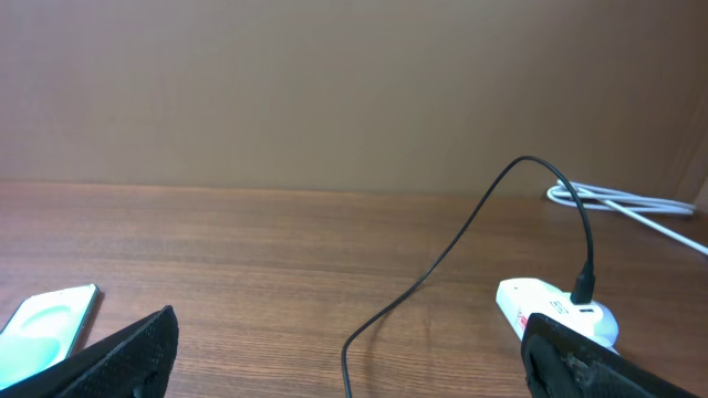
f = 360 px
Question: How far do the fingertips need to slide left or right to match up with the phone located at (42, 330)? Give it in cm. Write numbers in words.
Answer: Left by twenty-nine centimetres.

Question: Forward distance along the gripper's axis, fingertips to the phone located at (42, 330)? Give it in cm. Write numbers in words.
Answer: Eighteen centimetres.

